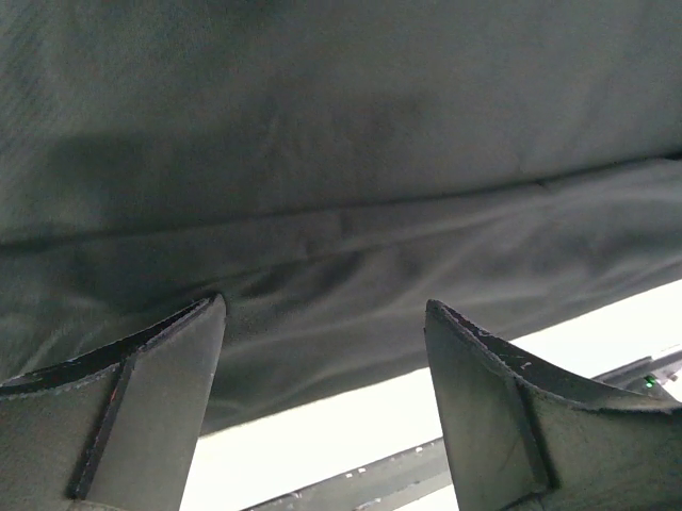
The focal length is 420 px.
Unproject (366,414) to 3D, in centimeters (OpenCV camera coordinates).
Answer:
(1.7, 9.9, 26.2)

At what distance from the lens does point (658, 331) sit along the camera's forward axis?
0.41 m

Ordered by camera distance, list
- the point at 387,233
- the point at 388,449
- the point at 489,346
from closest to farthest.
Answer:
the point at 489,346, the point at 387,233, the point at 388,449

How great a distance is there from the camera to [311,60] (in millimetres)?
115

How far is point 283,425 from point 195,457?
4.8 cm

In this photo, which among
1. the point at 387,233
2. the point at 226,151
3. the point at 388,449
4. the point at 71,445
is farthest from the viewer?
the point at 388,449

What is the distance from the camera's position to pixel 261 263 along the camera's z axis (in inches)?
6.01

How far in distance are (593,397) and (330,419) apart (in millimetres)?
203

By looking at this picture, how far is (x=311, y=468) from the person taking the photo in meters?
0.28

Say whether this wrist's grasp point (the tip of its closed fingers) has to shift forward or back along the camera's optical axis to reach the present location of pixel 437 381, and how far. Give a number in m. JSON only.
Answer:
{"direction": "back", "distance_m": 0.020}

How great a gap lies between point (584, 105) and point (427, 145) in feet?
0.24

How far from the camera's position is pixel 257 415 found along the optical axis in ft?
0.70

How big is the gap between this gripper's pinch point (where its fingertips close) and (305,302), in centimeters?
2.7

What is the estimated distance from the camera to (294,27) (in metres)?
0.11

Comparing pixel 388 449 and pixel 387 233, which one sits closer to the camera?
pixel 387 233

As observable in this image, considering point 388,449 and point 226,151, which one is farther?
point 388,449

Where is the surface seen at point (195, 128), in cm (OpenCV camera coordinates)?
(-3.9, -3.6, 11.4)

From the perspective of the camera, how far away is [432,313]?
14.0 cm

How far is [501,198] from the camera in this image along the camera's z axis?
0.593 feet

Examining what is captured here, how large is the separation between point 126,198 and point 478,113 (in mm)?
120

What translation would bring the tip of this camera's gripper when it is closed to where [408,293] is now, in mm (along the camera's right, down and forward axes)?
(39, -1, 51)

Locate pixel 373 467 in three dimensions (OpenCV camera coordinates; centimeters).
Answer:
(2.6, 16.2, 32.0)

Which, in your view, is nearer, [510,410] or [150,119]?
[510,410]

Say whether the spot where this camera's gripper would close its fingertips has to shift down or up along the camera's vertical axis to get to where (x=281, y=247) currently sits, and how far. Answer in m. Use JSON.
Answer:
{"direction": "up", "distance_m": 0.022}

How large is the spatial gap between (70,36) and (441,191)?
0.417ft

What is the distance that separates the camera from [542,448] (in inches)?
2.44

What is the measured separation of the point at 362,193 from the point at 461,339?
0.07m
